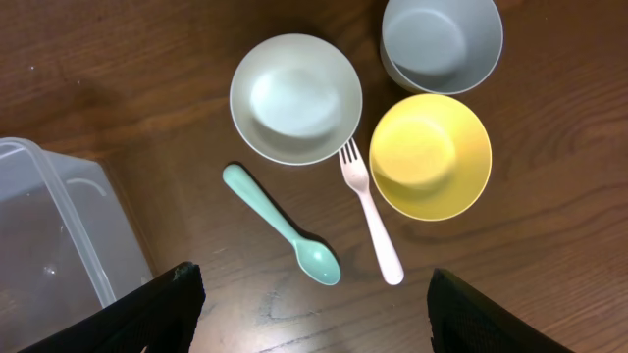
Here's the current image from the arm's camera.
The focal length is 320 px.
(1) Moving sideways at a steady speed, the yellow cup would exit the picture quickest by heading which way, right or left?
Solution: right
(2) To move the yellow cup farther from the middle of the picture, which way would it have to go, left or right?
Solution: right
